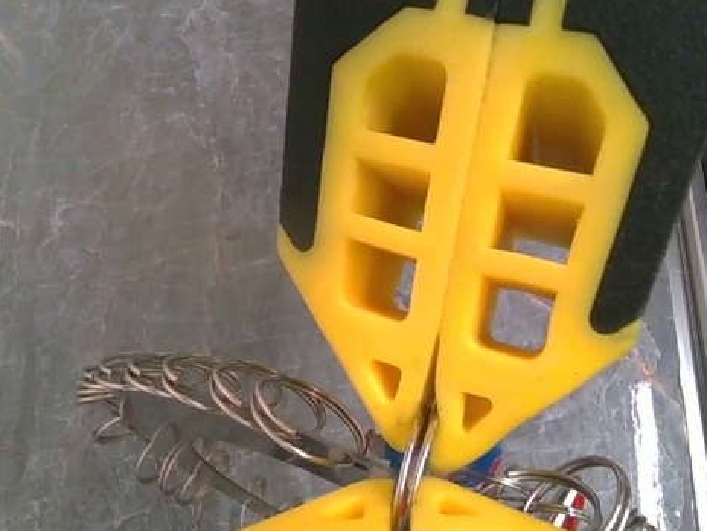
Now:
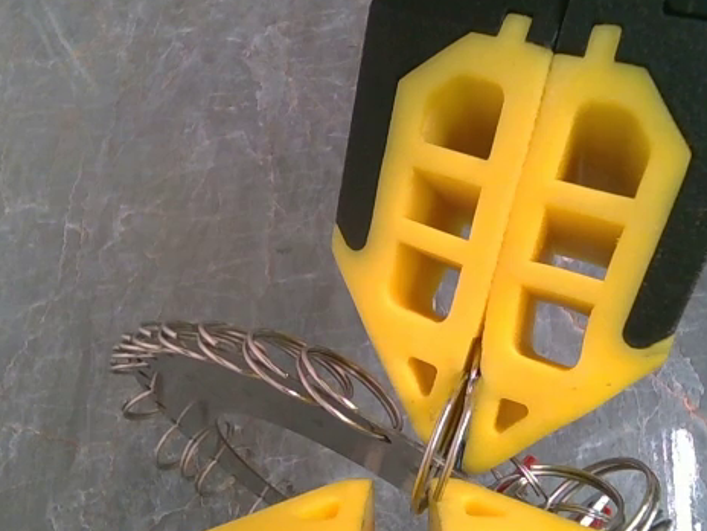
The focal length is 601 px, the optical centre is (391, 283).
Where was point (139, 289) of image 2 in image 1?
[82, 286]
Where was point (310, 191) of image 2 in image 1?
[256, 173]
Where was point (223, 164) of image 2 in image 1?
[164, 149]
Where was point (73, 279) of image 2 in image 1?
[11, 280]
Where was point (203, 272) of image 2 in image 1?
[149, 264]
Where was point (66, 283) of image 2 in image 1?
[3, 284]
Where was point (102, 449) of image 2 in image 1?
[54, 456]
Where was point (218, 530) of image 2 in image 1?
on the gripper
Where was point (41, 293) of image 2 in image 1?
out of view
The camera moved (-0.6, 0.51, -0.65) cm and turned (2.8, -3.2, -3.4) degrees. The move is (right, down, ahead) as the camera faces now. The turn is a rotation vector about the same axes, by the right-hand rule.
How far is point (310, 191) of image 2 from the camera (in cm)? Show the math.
In image 1: (256, 173)
Lens distortion: small
Corrected for the turn = (256, 173) rotated by (-2.8, 3.2, 3.4) degrees = (298, 197)
Shift in x = 298 − 310 = -12 px
Pixels from centre = 298 − 391 = -93 px
Depth = (focal length × move right − pixels from centre × move ahead) ÷ shift = (601 × (-0.6) − (-93) × (-0.65)) ÷ (-12) = (-360.6 − 60.45) ÷ (-12) = -421.05 ÷ (-12) = 35.1 cm
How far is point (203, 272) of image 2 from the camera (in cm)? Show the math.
In image 1: (149, 264)
Lens distortion: small
Corrected for the turn = (149, 264) rotated by (-2.8, 3.2, 3.4) degrees = (188, 280)
Shift in x = 188 − 203 = -15 px
Pixels from centre = 188 − 391 = -203 px
Depth = (focal length × move right − pixels from centre × move ahead) ÷ shift = (601 × (-0.6) − (-203) × (-0.65)) ÷ (-15) = (-360.6 − 131.95) ÷ (-15) = -492.55 ÷ (-15) = 32.8 cm
